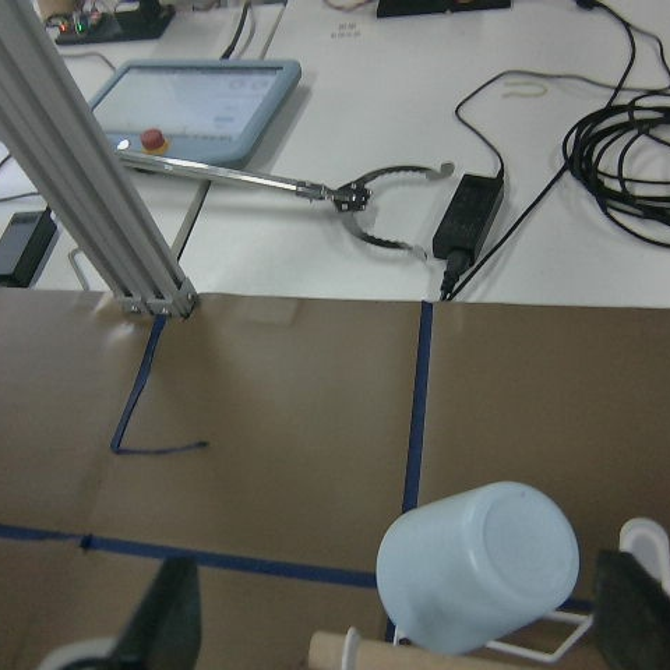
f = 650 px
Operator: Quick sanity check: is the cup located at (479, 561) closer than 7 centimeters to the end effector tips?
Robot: No
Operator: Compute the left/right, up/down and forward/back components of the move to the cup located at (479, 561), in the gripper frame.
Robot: 4.5 centimeters to the right, 5.1 centimeters down and 11.0 centimeters forward
